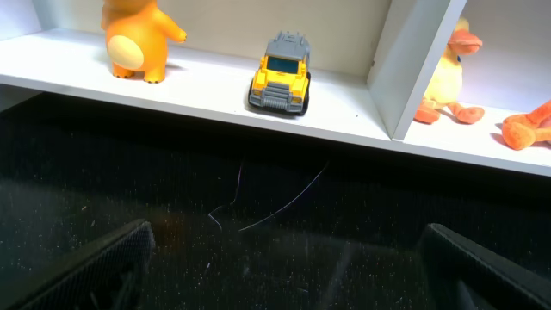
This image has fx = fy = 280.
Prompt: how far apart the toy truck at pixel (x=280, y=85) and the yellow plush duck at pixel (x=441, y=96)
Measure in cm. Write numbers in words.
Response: twenty centimetres

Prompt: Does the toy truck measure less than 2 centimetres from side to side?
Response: no

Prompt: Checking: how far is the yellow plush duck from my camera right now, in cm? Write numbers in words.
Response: thirty-three centimetres

